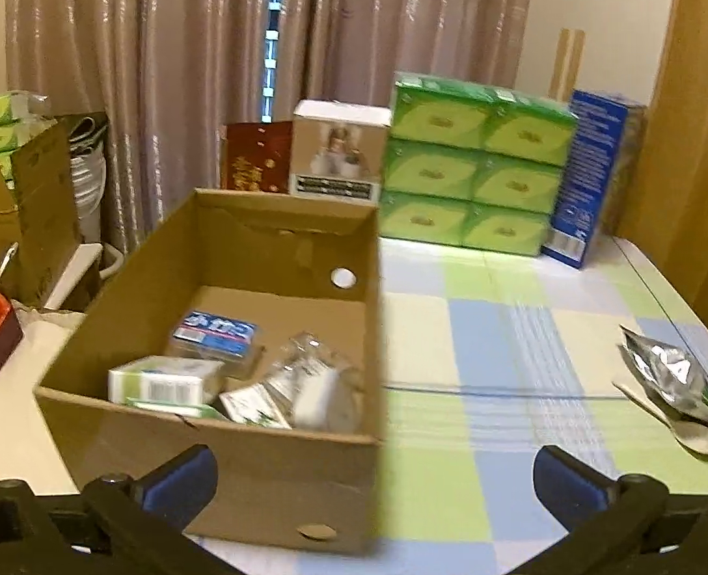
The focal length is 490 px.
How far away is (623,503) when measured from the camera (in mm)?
76

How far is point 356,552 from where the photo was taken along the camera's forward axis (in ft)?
1.01

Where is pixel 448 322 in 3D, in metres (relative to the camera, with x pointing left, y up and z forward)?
(-0.112, -0.041, 0.569)

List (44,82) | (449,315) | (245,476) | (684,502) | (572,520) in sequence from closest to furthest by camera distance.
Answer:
(684,502), (572,520), (245,476), (449,315), (44,82)

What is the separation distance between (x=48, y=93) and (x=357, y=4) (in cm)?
116.7

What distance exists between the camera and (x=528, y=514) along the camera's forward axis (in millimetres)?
344

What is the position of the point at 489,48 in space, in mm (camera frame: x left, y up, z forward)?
(-442, 813, 1448)

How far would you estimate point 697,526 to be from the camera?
6.1 cm

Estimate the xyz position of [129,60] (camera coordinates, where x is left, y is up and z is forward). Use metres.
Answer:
(0.744, 0.762, 1.359)

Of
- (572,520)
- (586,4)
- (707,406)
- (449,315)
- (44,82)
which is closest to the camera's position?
(572,520)

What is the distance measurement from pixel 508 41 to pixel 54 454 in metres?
1.67

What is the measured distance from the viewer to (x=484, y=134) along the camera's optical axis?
25.09 inches

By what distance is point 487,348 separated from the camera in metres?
0.53

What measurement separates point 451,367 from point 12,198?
989 millimetres

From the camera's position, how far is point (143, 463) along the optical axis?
0.850 feet

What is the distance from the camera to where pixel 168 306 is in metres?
0.47

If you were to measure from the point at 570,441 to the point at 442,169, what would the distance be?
0.41 m

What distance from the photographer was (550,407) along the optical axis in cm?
45.8

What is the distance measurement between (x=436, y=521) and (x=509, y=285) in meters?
0.41

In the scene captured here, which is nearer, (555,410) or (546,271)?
(555,410)

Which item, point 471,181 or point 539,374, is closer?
point 539,374

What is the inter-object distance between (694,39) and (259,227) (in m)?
0.84

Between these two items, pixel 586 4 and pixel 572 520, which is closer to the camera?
pixel 572 520
